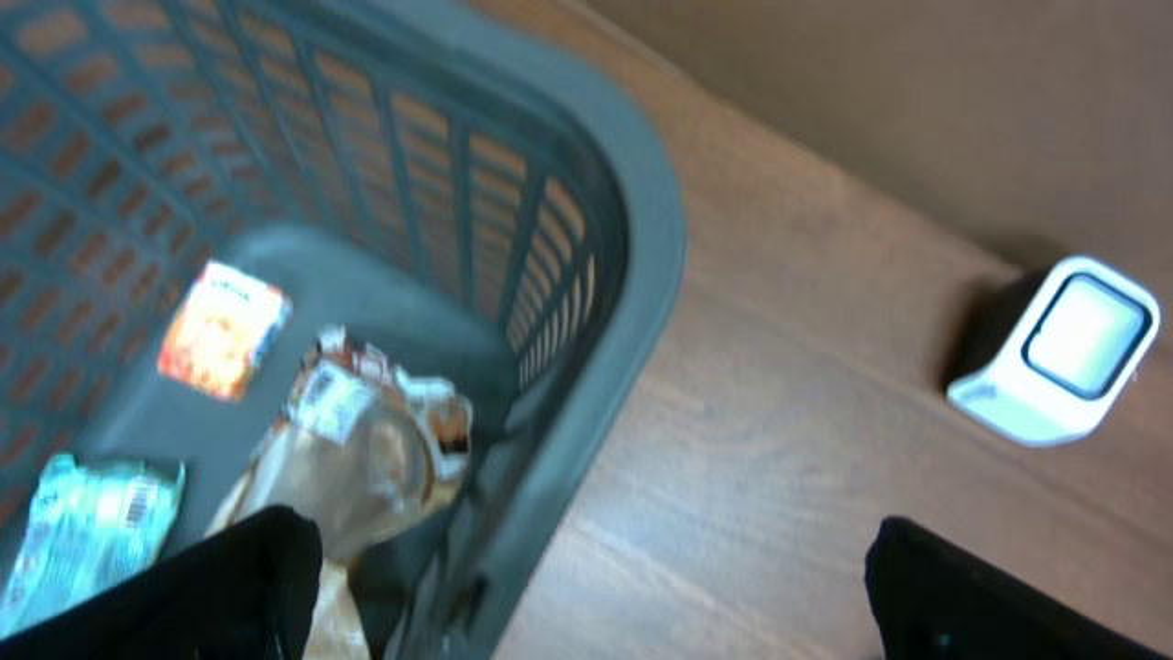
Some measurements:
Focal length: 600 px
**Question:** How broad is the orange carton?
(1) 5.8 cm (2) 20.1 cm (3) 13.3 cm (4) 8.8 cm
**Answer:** (1) 5.8 cm

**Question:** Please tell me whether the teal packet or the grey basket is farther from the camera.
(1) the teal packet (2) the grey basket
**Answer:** (1) the teal packet

